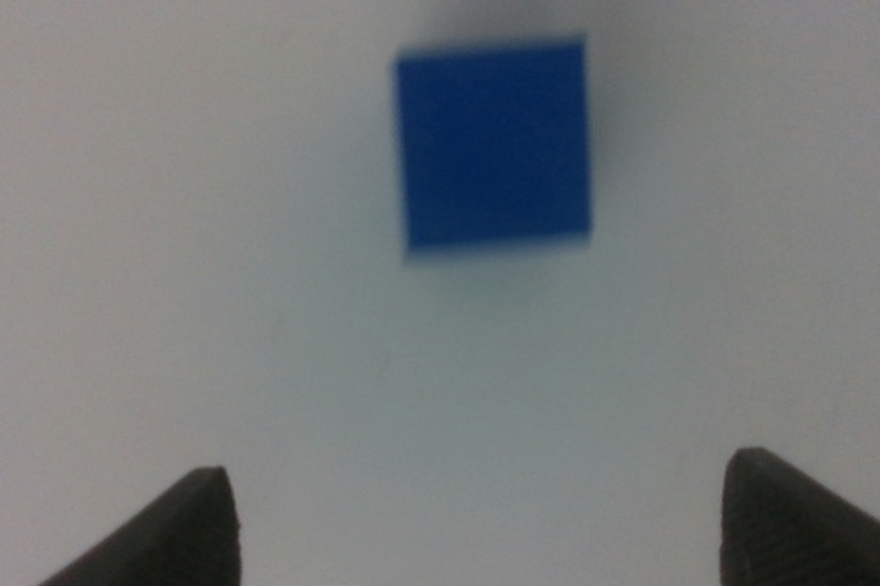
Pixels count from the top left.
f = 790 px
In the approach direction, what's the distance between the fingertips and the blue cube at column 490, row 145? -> approximately 100 mm
